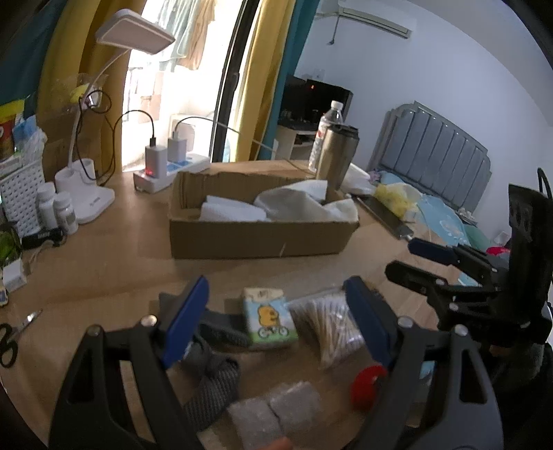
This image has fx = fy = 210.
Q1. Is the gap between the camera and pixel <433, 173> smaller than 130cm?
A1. nope

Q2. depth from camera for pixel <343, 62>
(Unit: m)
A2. 1.630m

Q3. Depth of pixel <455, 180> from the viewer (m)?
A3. 1.714m

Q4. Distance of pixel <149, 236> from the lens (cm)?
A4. 26.6cm

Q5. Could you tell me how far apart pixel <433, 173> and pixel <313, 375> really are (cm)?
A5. 246.3cm

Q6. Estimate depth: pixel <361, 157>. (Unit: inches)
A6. 81.5in

